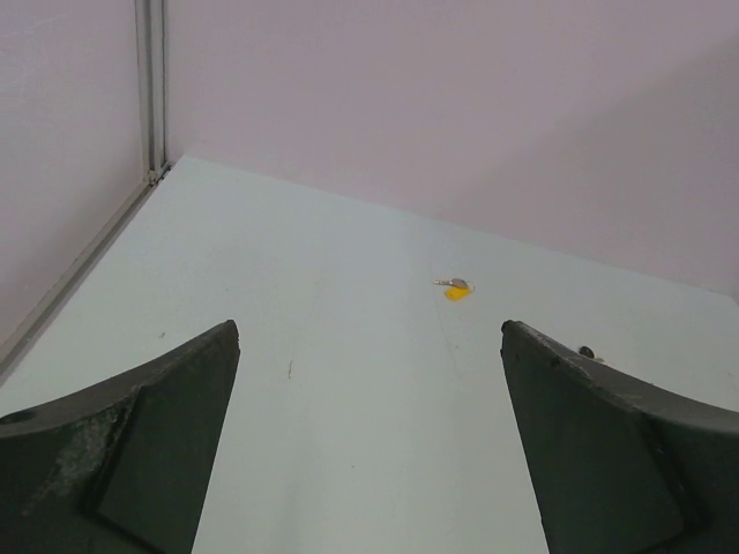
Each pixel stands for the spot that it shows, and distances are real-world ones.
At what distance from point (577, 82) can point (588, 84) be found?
0.017 meters

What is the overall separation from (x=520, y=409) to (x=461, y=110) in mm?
631

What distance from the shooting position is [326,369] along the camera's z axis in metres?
0.499

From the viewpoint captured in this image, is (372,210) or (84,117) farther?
(372,210)

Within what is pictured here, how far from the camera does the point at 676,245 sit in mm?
831

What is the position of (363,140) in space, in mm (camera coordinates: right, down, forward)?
(-17, -224, 719)

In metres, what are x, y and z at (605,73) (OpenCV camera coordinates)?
(0.334, -0.298, 0.643)

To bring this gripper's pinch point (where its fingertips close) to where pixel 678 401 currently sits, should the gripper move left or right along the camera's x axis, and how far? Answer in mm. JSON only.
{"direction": "right", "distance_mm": 62}

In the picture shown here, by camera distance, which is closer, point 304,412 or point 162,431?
point 162,431

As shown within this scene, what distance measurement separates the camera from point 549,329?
0.665 meters

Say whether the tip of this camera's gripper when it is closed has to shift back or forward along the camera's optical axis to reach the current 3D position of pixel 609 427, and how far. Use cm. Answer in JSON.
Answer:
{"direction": "back", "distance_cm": 6.6}

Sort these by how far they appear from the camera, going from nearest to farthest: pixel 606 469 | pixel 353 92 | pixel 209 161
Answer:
pixel 606 469 < pixel 353 92 < pixel 209 161

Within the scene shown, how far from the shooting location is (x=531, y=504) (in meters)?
0.447

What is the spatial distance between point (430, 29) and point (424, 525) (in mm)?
604

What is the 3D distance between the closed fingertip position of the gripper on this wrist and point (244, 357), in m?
0.363

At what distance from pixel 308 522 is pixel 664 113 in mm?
738

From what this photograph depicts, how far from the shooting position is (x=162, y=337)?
47.2 centimetres

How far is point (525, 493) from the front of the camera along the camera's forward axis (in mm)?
455

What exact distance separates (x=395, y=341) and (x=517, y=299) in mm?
243

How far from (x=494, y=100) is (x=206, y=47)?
0.427 m

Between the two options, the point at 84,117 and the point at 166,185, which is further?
the point at 166,185

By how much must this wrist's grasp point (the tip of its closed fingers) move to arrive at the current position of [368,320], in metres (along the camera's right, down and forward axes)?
(-0.004, 0.033, 0.427)

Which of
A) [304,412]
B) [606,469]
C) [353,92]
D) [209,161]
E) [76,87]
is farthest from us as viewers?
[209,161]

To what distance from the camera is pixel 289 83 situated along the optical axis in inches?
26.25

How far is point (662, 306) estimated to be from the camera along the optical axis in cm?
80.4

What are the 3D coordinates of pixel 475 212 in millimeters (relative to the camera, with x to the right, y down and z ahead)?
(180, -120, 797)

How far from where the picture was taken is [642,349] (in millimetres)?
692
